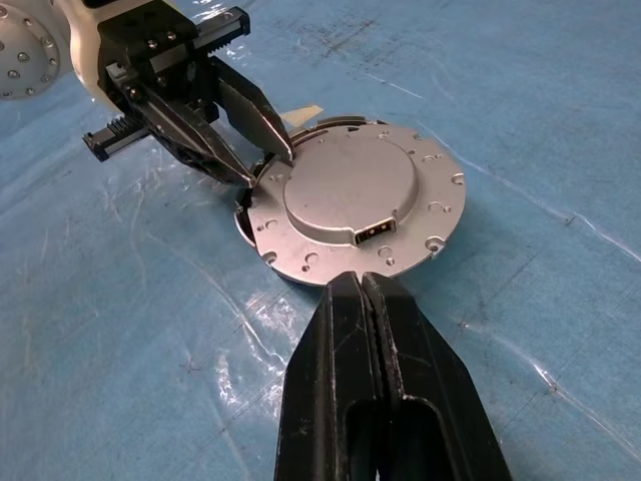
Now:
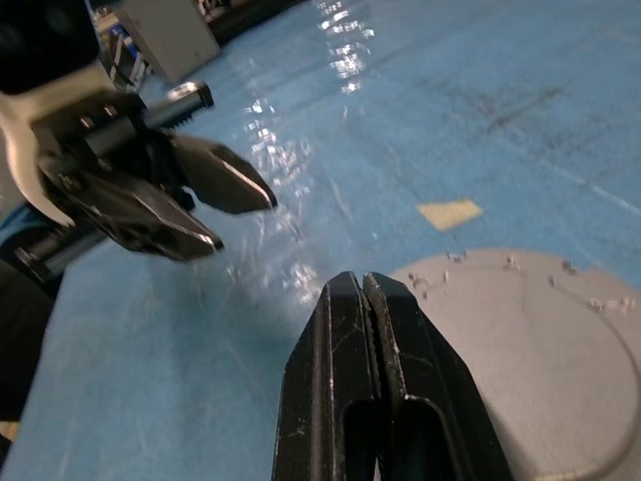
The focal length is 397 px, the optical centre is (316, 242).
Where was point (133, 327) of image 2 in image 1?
[59, 247]
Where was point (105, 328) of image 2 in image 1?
[31, 256]
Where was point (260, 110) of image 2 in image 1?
hidden
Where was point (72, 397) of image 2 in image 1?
[15, 309]
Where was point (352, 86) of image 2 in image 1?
hidden
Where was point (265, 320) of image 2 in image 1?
[176, 211]
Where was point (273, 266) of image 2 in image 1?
[175, 176]
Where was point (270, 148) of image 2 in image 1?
hidden
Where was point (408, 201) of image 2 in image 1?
hidden
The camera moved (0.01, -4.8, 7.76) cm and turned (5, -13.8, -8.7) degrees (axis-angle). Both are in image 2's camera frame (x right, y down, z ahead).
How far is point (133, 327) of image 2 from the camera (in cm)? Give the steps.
Same point in image 1: (59, 247)
Lens distortion: small
Corrected for the turn = (59, 247) rotated by (-5, 13.8, 8.7) degrees = (177, 251)
Disparity in y = 251 - 327 = -76 px
Pixels from centre = 251 - 242 = 9 px
Depth = (focal length × move down - pixels from centre × move ahead) / disparity = (397 × (-4.8) - 9 × 7.76) / (-76) = (-1905.6 - 69.84) / (-76) = -1975.44 / (-76) = 26.0 cm
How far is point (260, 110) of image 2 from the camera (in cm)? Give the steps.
Same point in image 1: hidden, so can't triangulate
Depth by eye ≈ 43.9 cm
